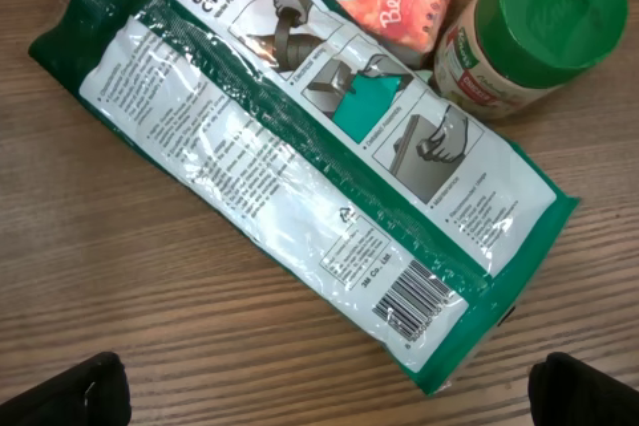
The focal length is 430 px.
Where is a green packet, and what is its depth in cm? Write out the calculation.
Location: (401, 207)
Edge pixels: (232, 220), (379, 45)
Size in pixels = √((379 - 232)² + (220 - 45)²) = 229 px
True size ≈ 11.9 cm
Depth = focal length · true size / size in pixels = 430 · 11.9 / 229 = 22.3 cm
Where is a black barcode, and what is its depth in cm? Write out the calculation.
Location: (412, 301)
Edge pixels: (392, 327), (434, 276)
Size in pixels = √((434 - 392)² + (327 - 276)²) = 66 px
True size ≈ 3.6 cm
Depth = focal length · true size / size in pixels = 430 · 3.6 / 66 = 23.5 cm
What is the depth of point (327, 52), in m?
0.216
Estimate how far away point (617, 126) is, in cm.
29.3
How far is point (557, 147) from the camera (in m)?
0.285
